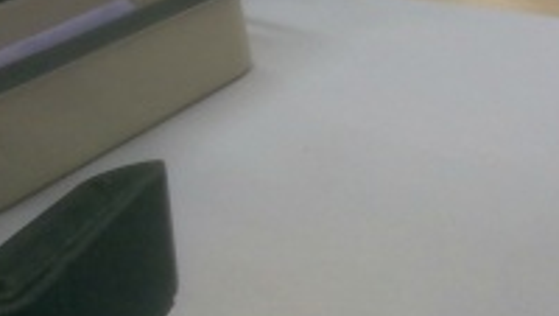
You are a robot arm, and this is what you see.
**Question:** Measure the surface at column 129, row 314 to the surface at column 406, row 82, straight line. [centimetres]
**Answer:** ~39.2 cm

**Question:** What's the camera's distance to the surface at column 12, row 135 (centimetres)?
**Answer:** ~40.4 cm

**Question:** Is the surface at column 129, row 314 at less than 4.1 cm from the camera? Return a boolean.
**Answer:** false

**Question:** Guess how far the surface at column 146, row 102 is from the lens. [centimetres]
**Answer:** ~46.3 cm

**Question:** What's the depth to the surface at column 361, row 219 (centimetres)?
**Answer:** ~33.1 cm

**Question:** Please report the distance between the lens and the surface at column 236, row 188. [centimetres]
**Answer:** ~38.4 cm

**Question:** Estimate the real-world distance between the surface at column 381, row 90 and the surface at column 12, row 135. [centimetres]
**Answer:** ~24.4 cm

